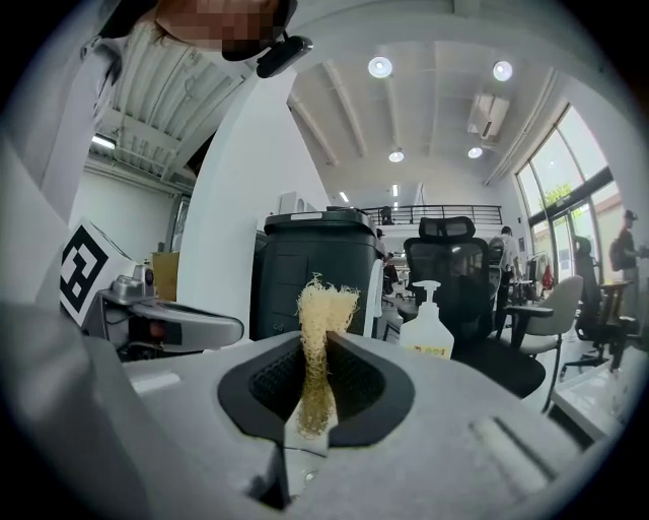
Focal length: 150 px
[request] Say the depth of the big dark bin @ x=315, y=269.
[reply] It's 598 millimeters away.
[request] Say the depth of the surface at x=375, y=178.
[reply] It's 5396 millimeters away.
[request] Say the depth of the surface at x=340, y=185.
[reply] It's 6123 millimeters away.
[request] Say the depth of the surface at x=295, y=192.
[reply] It's 2058 millimeters away.
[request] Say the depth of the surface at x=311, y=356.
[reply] It's 91 millimeters away.
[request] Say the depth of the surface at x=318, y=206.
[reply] It's 3036 millimeters away.
